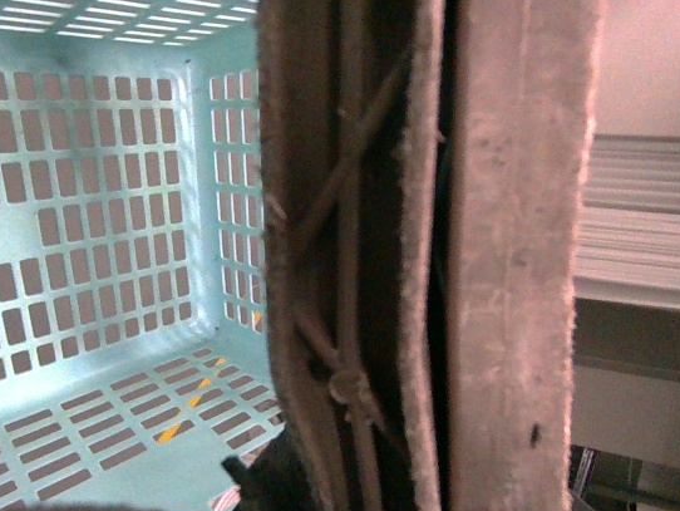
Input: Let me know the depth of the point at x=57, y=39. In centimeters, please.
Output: 26.3 cm
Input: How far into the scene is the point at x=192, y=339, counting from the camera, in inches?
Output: 14.4 in
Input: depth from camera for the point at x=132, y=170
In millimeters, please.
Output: 312 mm
